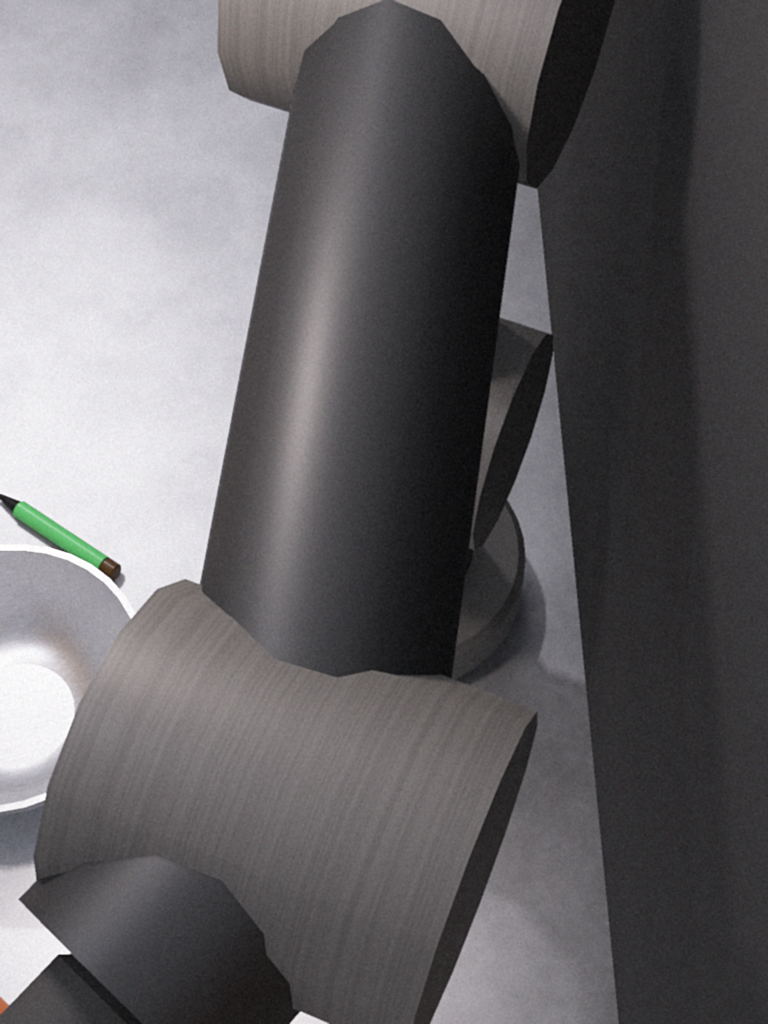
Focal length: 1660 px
Q: Let me know whether the pen @ (62, 536) is farther from the camera than 0.7 metres. Return a boolean.
A: true
Q: Work out how far the surface at (757, 333) is from the camera's viewpoint.
A: 0.472 metres
Q: Compute the depth of the surface at (163, 416) in camera coordinates.
A: 0.947 metres
Q: Check whether the surface at (310, 331) lies at a greater depth than the surface at (8, 502). Return a boolean.
A: false
Q: Give me the range from the camera to the surface at (494, 556).
A: 0.860 metres
